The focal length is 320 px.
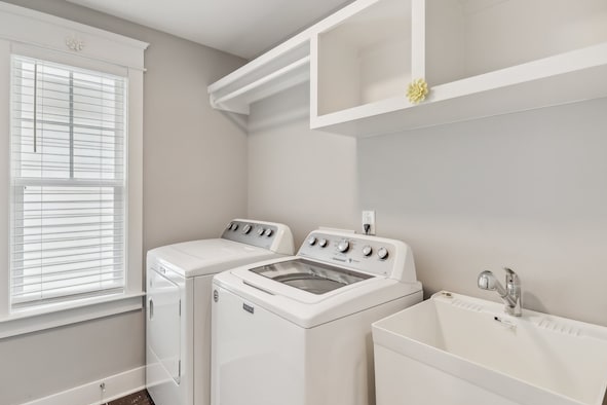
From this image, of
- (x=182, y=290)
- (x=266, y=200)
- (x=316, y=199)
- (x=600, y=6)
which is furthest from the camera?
(x=266, y=200)

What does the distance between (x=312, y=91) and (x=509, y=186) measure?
3.20 feet

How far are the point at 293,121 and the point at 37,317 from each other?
1972 mm

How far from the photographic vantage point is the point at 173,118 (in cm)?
236

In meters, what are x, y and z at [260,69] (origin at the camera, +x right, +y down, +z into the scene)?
(-0.28, -0.85, 2.06)

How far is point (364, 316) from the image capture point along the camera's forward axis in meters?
1.23

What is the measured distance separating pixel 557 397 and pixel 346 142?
1.49 meters

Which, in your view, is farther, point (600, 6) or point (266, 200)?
point (266, 200)

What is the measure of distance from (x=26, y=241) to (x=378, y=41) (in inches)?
88.1

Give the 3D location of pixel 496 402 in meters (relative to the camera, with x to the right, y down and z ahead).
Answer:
(0.52, 0.54, 0.87)

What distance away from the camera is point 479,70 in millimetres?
1375

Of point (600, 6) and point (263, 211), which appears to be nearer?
point (600, 6)

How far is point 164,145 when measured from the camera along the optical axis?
233cm

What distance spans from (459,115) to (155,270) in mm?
1856

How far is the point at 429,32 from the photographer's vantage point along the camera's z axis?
3.93ft

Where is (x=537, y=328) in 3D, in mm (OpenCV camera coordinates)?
(823, 442, 1130)

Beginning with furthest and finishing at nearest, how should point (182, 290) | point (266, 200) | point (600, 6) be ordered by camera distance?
point (266, 200), point (182, 290), point (600, 6)

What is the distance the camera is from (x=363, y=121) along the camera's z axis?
147cm

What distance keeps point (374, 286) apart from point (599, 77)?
0.98 meters

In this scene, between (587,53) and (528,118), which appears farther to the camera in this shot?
(528,118)

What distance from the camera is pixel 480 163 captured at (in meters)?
1.40

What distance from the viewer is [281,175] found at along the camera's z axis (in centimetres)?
243

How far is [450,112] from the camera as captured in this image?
132cm
